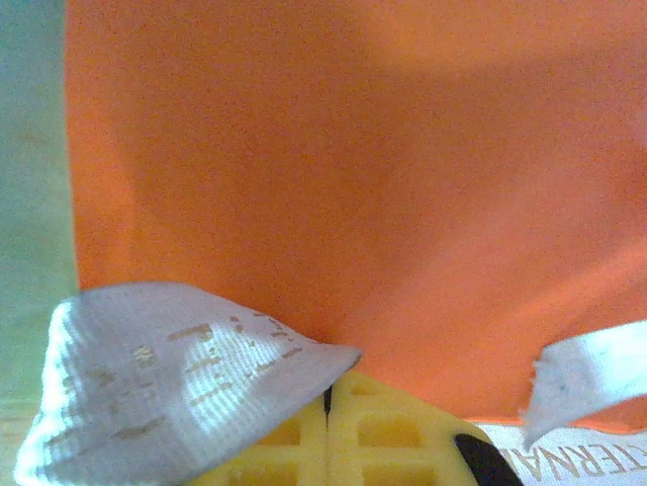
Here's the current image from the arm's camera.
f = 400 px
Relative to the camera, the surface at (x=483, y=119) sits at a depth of 2.8 inches.
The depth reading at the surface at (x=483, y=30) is 2.5 inches.
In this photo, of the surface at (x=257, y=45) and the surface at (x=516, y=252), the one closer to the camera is the surface at (x=257, y=45).
